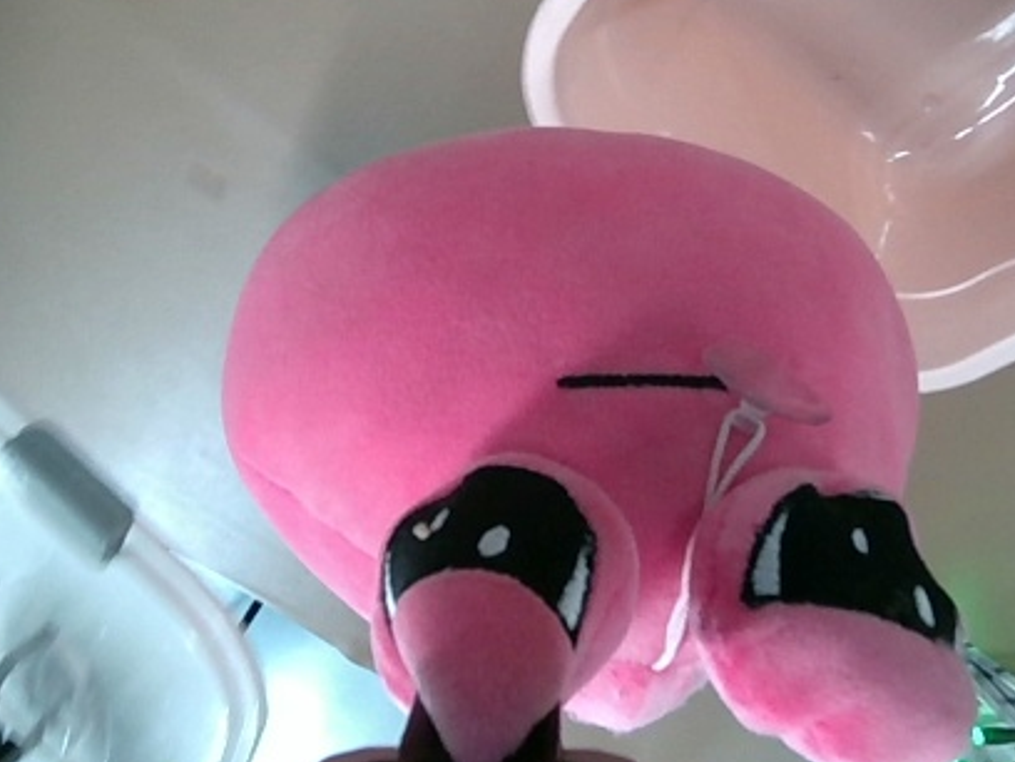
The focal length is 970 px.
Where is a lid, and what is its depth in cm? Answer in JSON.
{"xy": [18, 546], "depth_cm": 44.4}
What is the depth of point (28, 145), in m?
0.78
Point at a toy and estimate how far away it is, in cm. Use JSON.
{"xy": [570, 392], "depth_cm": 17.2}
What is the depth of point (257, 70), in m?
0.63
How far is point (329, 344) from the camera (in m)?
0.18
